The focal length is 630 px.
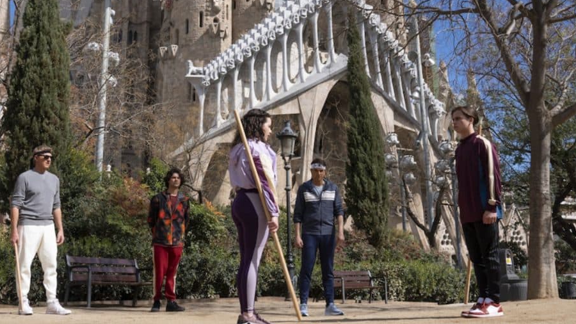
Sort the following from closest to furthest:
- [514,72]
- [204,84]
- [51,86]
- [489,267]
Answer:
[489,267] < [514,72] < [51,86] < [204,84]

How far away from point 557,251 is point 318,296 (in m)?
31.5

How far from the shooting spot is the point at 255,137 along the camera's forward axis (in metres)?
4.84

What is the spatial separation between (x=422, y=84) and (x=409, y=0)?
14359 mm

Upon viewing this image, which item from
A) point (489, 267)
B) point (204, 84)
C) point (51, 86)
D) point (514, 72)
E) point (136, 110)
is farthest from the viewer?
point (204, 84)

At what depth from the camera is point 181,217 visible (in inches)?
289

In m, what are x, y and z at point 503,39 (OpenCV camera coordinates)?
(2.97, -1.69, 8.73)

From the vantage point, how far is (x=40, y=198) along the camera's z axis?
20.2 ft

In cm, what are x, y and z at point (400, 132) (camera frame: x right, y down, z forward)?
(583, -154, 3280)

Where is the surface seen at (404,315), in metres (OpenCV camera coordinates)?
(1.07, 1.42, 5.79)

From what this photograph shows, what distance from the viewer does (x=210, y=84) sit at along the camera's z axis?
27834 millimetres

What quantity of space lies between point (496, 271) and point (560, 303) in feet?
5.75

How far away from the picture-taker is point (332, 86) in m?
30.0

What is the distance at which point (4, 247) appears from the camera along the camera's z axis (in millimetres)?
8687

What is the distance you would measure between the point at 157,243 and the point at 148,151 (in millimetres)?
19779

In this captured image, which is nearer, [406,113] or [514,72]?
[514,72]

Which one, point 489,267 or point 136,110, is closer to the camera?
point 489,267

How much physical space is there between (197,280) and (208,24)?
24.4 m

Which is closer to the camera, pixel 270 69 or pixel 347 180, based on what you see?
pixel 347 180

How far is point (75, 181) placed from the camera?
43.3 feet

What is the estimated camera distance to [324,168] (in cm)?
659

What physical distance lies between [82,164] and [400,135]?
21.8 m

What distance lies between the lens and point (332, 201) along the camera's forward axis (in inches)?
260
